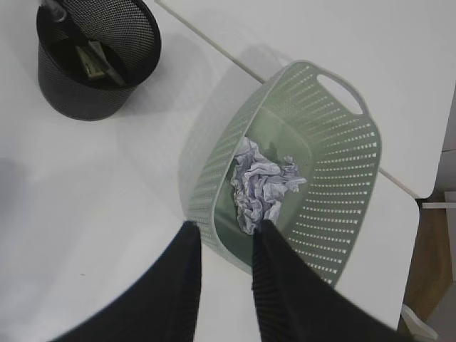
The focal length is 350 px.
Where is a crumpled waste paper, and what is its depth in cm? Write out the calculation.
Pixel: (261, 185)
Edges: (242, 231), (273, 162)
Span in pixels = √((273 - 242)² + (231 - 162)²) = 76 px
True span ≈ 7.9 cm
Distance = focal length × true span / span in pixels = 350 × 7.9 / 76 = 36.4 cm
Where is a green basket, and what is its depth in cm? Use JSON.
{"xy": [335, 179], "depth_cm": 41.4}
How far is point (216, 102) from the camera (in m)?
0.399
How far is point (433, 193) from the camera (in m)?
1.763
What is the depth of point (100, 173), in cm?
32.9
